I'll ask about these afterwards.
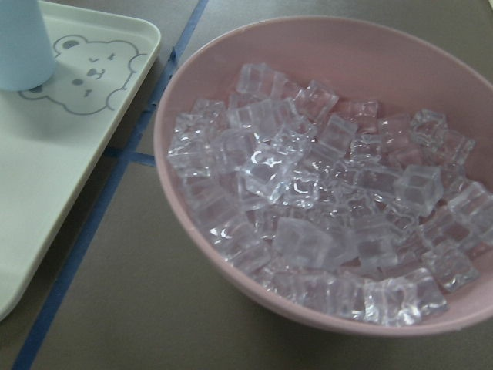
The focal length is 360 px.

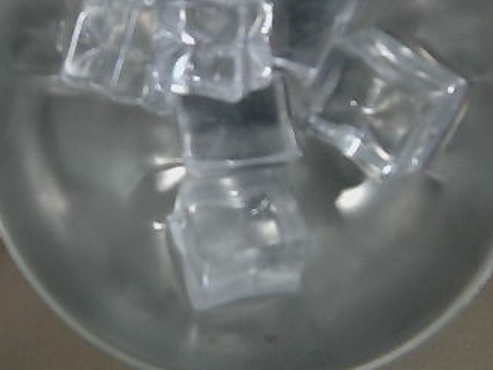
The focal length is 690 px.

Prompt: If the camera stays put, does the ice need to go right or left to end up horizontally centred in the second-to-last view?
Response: Left

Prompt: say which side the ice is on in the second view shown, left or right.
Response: Right

